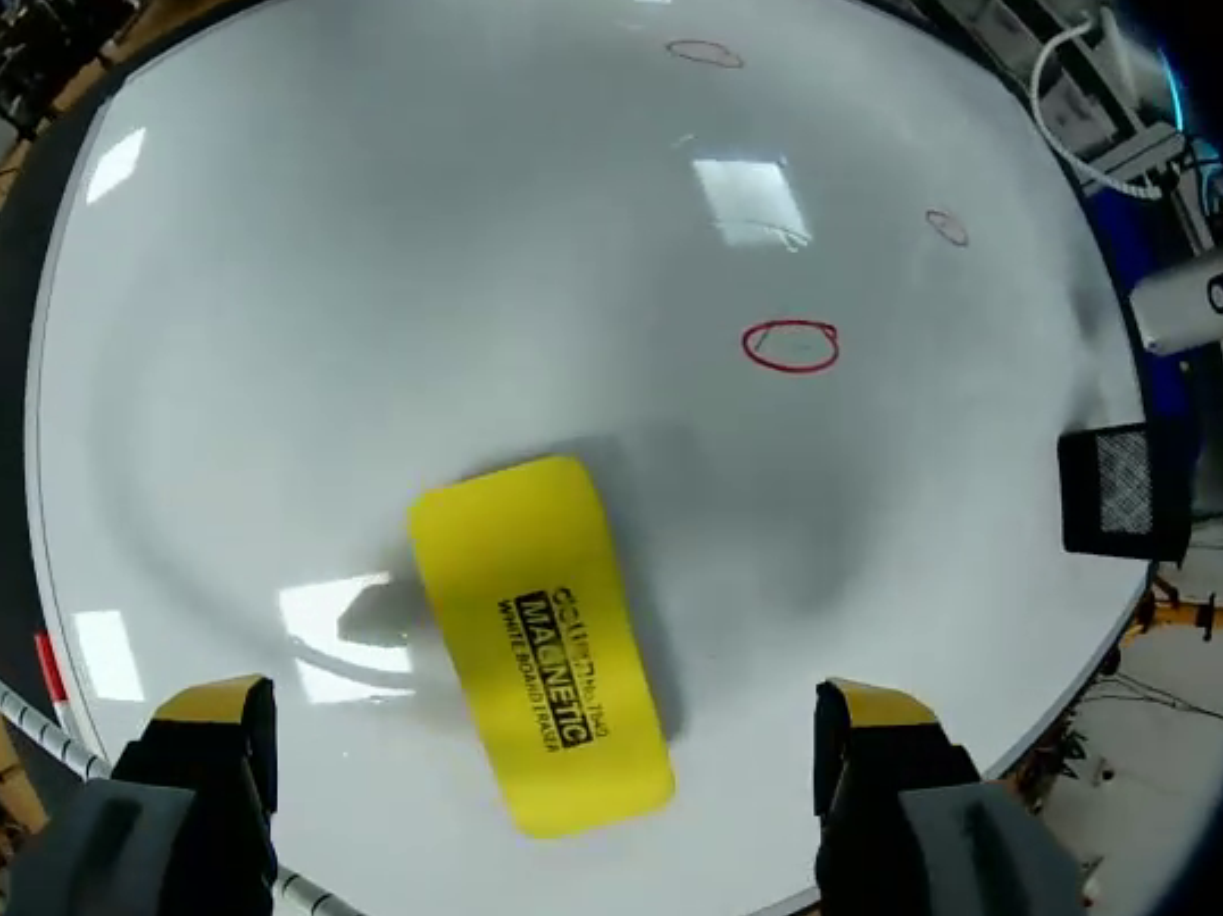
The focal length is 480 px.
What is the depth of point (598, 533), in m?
0.120
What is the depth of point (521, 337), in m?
0.147
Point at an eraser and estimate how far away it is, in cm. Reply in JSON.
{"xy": [539, 642], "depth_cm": 11.6}
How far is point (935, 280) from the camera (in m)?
0.159
